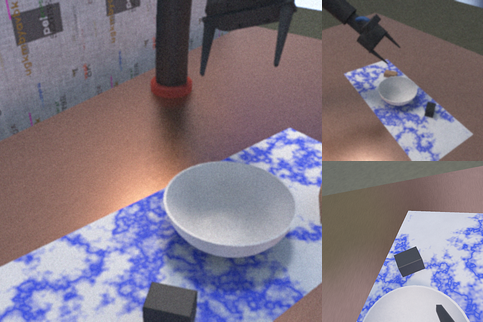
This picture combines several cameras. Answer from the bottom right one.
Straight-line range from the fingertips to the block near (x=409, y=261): 24.1 centimeters.
